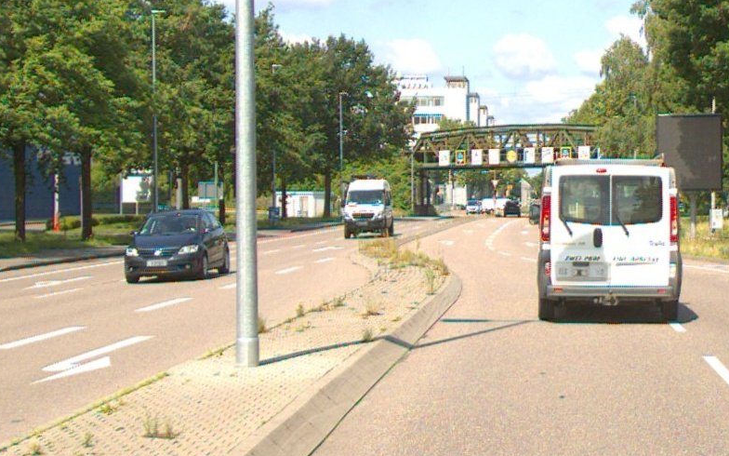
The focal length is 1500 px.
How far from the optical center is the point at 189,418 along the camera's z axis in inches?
381

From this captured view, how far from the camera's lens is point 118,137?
65964 mm

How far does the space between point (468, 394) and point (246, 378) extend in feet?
5.69

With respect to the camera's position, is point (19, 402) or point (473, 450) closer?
point (473, 450)

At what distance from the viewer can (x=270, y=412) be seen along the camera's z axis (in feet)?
32.6

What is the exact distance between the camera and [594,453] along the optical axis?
9.15m

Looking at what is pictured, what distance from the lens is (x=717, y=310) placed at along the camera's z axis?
21.5 metres

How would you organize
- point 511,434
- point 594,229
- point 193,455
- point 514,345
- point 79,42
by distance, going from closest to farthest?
point 193,455 < point 511,434 < point 514,345 < point 594,229 < point 79,42

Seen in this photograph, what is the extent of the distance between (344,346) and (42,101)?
51.2 meters

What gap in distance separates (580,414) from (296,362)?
9.84ft

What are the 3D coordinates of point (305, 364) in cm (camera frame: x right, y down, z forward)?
(-48, 109, 1284)

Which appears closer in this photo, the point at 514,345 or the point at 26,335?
the point at 514,345

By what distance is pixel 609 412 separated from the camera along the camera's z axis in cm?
1096

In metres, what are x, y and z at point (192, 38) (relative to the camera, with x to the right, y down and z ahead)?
(-8.53, -9.09, 77.55)

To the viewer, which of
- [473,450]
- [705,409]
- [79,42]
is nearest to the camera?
[473,450]

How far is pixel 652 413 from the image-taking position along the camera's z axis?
10885 mm

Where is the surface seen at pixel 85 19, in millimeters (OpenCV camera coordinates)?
(-11585, -8352, 65097)

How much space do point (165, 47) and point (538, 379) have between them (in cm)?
6909

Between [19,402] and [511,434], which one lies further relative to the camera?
[19,402]

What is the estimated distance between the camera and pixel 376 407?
37.1 feet

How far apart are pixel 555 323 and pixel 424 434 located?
31.4ft

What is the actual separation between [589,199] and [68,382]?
710 centimetres

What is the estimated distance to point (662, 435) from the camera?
32.4ft
